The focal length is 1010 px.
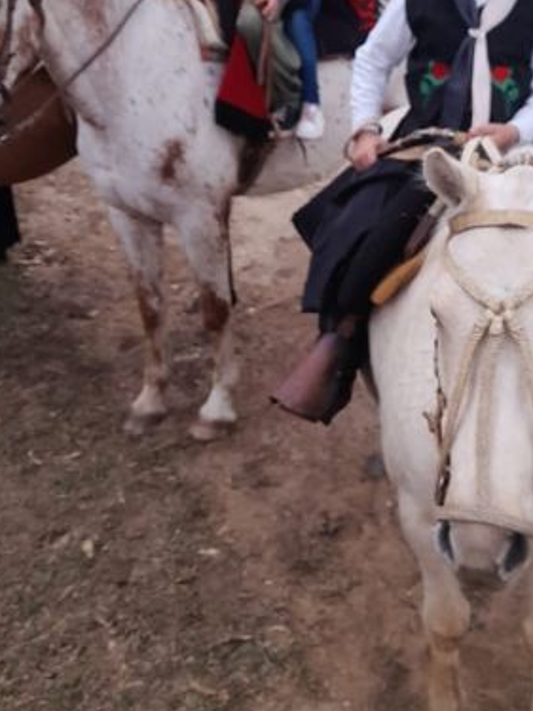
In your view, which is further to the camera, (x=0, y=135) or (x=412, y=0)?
(x=0, y=135)

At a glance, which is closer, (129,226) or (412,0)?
(412,0)

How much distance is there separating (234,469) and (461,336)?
8.49 feet

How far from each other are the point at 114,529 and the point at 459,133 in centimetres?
222

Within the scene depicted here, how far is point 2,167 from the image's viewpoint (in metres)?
4.98

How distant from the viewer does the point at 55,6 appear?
3935 mm

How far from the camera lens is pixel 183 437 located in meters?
4.73

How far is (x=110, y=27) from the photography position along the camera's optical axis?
4032mm

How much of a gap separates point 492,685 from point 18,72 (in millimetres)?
2754

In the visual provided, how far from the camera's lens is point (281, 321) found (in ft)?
18.8

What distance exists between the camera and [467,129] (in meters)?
2.95

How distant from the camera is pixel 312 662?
11.4 feet

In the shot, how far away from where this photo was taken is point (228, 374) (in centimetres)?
473

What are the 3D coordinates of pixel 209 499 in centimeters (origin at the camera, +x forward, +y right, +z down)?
(432, -23, 58)

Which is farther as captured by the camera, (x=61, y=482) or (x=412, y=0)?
(x=61, y=482)

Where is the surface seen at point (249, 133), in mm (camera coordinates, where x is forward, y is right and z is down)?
(4315, -77, -959)

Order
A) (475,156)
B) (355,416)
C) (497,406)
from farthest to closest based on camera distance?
(355,416), (475,156), (497,406)

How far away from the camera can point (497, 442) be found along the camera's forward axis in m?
1.97

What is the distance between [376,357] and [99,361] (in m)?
2.72

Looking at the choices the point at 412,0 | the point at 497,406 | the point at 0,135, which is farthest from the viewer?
the point at 0,135

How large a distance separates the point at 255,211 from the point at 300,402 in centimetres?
438

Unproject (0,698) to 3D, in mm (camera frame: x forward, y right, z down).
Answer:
(3460, -827, 1067)

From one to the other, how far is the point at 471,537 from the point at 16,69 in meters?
2.70
